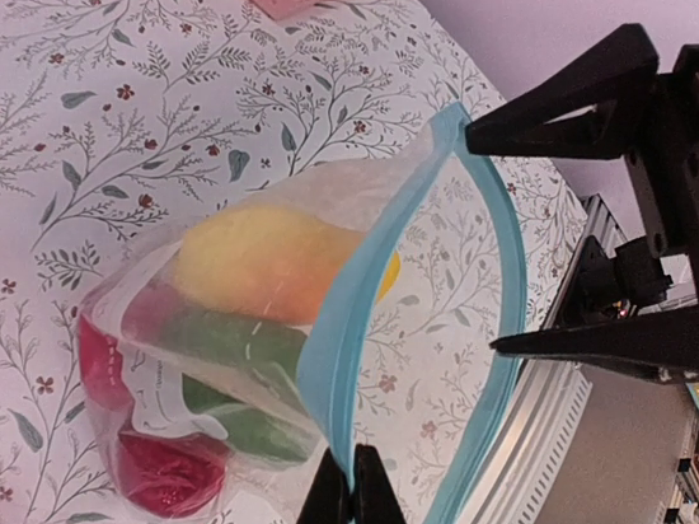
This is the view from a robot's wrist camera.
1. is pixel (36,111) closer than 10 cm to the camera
no
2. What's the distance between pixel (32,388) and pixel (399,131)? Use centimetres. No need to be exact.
around 44 cm
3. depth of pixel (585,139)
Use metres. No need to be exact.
around 0.16 m
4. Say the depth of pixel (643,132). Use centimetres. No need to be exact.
around 15 cm
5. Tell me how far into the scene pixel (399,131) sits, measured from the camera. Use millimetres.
around 478 mm
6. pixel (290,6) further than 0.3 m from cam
yes
